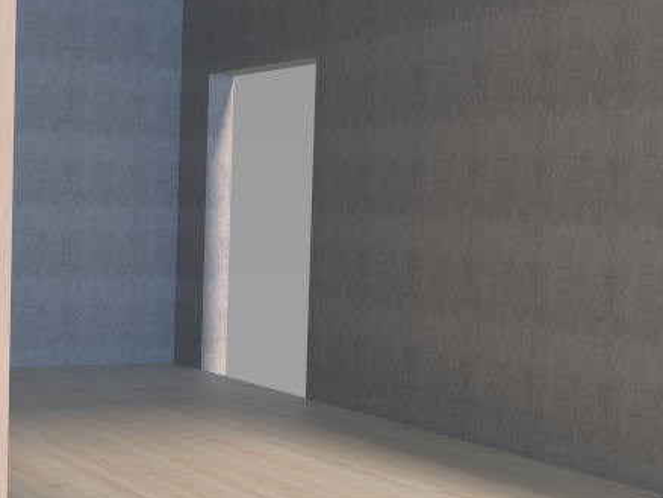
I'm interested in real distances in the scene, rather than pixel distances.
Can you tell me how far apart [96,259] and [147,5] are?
1841mm

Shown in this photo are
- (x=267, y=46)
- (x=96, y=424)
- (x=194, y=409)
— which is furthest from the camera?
(x=267, y=46)

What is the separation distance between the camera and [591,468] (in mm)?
6020

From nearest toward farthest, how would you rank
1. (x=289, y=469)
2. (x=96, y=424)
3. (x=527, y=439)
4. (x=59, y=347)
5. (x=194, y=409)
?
1. (x=289, y=469)
2. (x=527, y=439)
3. (x=96, y=424)
4. (x=194, y=409)
5. (x=59, y=347)

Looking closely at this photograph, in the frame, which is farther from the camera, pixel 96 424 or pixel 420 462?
pixel 96 424

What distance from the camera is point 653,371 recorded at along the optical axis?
5711mm

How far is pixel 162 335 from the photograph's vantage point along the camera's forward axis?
968 centimetres

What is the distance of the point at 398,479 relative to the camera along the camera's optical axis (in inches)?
227

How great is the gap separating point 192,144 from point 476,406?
360 cm

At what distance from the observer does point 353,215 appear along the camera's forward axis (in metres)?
7.71

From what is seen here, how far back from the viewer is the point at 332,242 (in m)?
7.90

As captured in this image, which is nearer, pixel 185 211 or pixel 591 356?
pixel 591 356

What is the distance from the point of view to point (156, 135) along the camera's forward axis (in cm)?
960

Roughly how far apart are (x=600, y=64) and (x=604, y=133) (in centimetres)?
31

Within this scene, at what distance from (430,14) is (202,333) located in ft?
10.6

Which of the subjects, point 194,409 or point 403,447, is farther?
point 194,409

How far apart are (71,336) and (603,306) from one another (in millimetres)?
4520

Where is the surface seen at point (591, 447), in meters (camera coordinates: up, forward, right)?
(-0.88, 6.02, 1.15)

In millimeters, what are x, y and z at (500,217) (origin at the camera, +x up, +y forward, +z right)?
(153, 6585, 818)

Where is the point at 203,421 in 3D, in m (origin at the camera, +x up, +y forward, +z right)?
(-0.92, 7.10, -0.68)

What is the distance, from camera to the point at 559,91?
6.24 meters

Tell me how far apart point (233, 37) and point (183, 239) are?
1.54 metres

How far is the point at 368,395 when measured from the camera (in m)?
7.55
